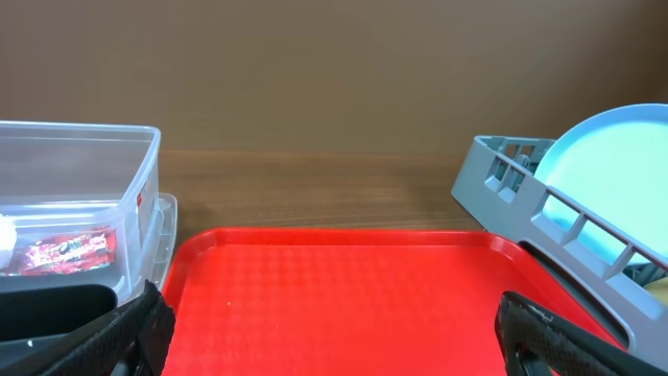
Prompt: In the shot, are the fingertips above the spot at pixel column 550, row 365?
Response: Yes.

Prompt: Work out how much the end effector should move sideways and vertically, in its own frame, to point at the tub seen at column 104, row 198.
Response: It's 28 cm to the left and 12 cm down.

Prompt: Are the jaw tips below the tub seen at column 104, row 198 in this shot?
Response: Yes.

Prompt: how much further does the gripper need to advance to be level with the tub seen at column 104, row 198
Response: About 29 cm, forward only.

